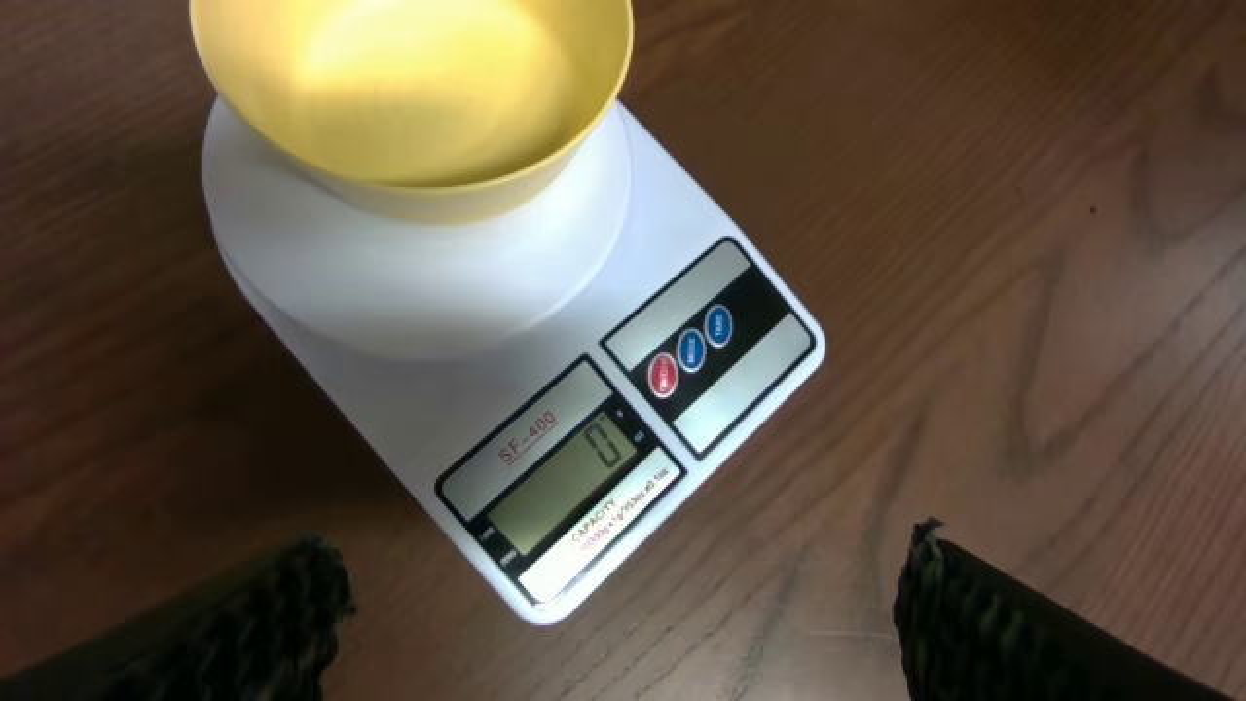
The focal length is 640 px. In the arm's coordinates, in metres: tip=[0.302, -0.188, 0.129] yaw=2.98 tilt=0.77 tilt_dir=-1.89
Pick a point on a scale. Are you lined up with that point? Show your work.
Scale: pixel (555, 349)
Where the gripper would land if lowered straight down: (571, 560)
Error right in the picture ≈ -0.008 m
Error up in the picture ≈ 0.069 m
Picture right, in the arm's axes = (cos(yaw), sin(yaw)) = (cos(2.98), sin(2.98)) = (-0.987, 0.161)
Picture up, in the arm's axes = (-sin(yaw), cos(yaw)) = (-0.161, -0.987)
Move = error right * picture right + error up * picture up = -0.008 * (-0.987, 0.161) + 0.069 * (-0.161, -0.987) = (-0.003, -0.069) m
New position = tip + move = (0.302, -0.188) + (-0.003, -0.069) = (0.299, -0.257) m
Distance to move = sqrt((-0.003)^2 + (-0.069)^2) = 0.069 m
Lined up (within 0.02 m)? 0.069 >= 0.02, so no
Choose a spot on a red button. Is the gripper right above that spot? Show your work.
Red button: pixel (664, 370)
Where the gripper would land if lowered straight down: (571, 560)
Error right in the picture ≈ 0.031 m
Error up in the picture ≈ 0.065 m
Picture right, in the arm's axes = (cos(yaw), sin(yaw)) = (cos(2.98), sin(2.98)) = (-0.987, 0.161)
Picture up, in the arm's axes = (-sin(yaw), cos(yaw)) = (-0.161, -0.987)
Move = error right * picture right + error up * picture up = 0.031 * (-0.987, 0.161) + 0.065 * (-0.161, -0.987) = (-0.041, -0.059) m
New position = tip + move = (0.302, -0.188) + (-0.041, -0.059) = (0.261, -0.247) m
Distance to move = sqrt((-0.041)^2 + (-0.059)^2) = 0.072 m
Lined up (within 0.02 m)? 0.072 >= 0.02, so no
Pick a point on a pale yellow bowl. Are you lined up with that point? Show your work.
Pale yellow bowl: pixel (435, 100)
Where the gripper would land if lowered straight down: (571, 560)
Error right in the picture ≈ -0.053 m
Error up in the picture ≈ 0.147 m
Picture right, in the arm's axes = (cos(yaw), sin(yaw)) = (cos(2.98), sin(2.98)) = (-0.987, 0.161)
Picture up, in the arm's axes = (-sin(yaw), cos(yaw)) = (-0.161, -0.987)
Move = error right * picture right + error up * picture up = -0.053 * (-0.987, 0.161) + 0.147 * (-0.161, -0.987) = (0.029, -0.154) m
New position = tip + move = (0.302, -0.188) + (0.029, -0.154) = (0.331, -0.342) m
Distance to move = sqrt(0.029^2 + (-0.154)^2) = 0.157 m
Lined up (within 0.02 m)? 0.157 >= 0.02, so no
